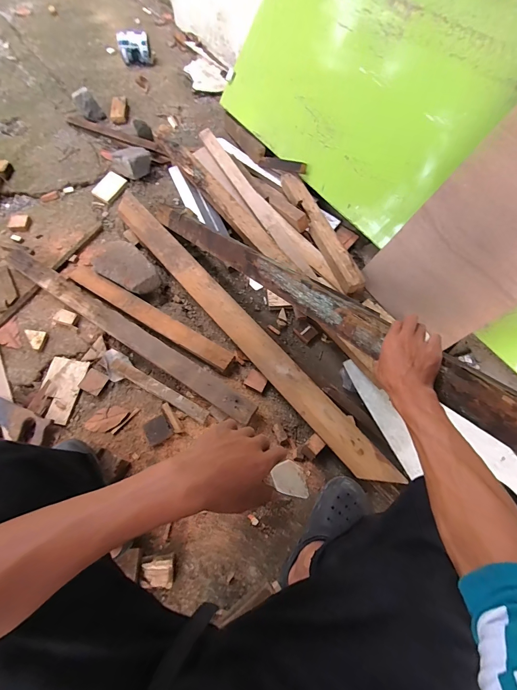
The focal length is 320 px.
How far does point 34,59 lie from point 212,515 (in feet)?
7.321

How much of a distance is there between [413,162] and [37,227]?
4.005 ft

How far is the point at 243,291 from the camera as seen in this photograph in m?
1.029

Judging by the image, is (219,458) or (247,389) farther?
(247,389)

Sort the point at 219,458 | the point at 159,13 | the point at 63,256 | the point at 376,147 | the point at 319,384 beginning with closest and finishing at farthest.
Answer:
the point at 219,458 < the point at 319,384 < the point at 376,147 < the point at 63,256 < the point at 159,13

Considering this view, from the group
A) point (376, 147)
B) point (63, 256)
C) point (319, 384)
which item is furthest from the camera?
point (63, 256)

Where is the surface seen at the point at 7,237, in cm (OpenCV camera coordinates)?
(-83.6, -35.7, 107.8)

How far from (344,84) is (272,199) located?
1.275 feet

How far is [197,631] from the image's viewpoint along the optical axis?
1.386 ft

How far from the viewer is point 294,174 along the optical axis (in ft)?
3.666

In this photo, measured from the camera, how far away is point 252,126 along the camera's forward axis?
1224mm

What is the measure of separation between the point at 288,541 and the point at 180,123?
1591 mm

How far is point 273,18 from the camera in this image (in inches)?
43.55

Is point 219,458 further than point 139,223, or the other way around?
point 139,223

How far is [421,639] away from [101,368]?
0.878 metres

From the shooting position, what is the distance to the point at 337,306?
60.1cm

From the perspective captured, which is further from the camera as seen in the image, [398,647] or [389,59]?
[389,59]

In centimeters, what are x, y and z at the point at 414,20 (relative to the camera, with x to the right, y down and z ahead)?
(41.4, -85.9, 85.8)

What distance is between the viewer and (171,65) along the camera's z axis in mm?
1579

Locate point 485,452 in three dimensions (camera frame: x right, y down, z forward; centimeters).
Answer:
(57.5, 27.2, 81.9)

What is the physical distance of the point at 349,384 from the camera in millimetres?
891

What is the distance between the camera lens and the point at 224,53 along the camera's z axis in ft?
5.118

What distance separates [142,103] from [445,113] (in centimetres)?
128.7
